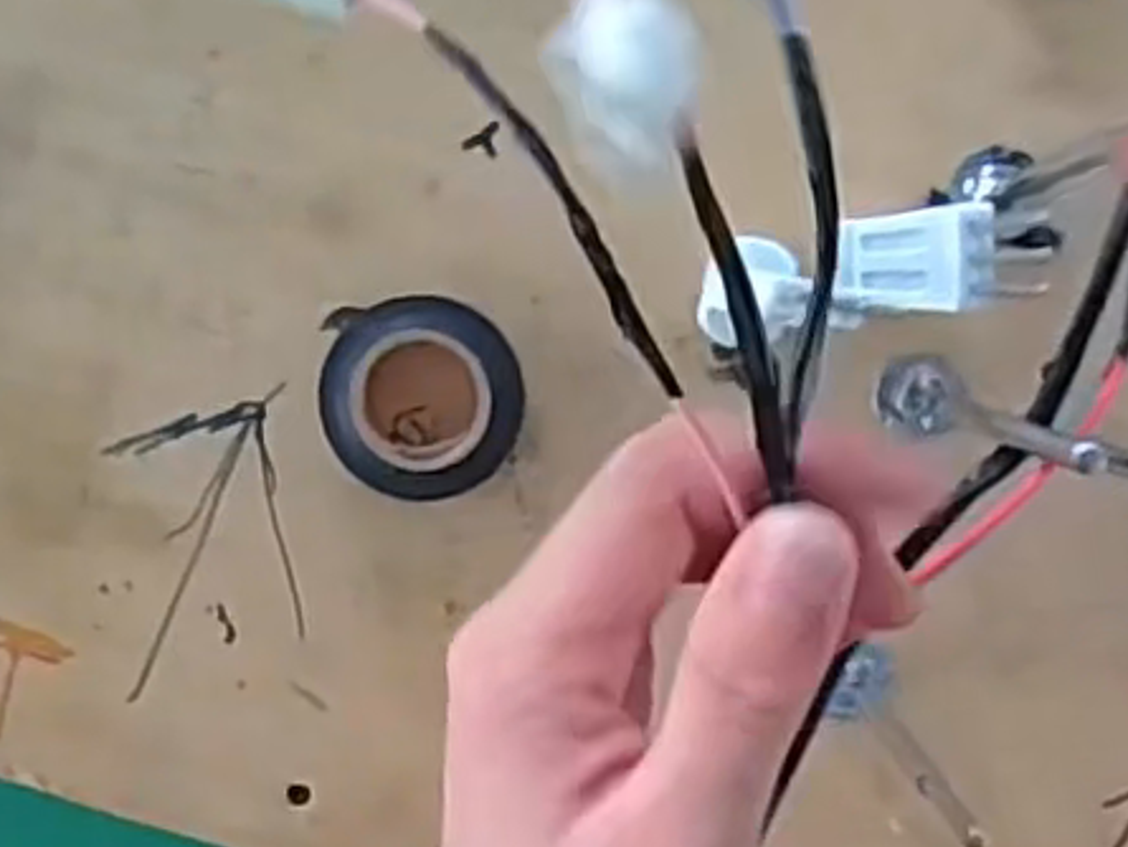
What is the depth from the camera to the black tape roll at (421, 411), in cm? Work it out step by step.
Opposite edges: (316, 399), (525, 399)
Actual span across the line of sight ≈ 5.6 cm
Span in pixels = 525 − 316 = 209 px
Focal length ≈ 1510 px
Distance from the camera = focal length × actual span ÷ span in pixels = 1510 × 5.6 ÷ 209 = 40.5 cm
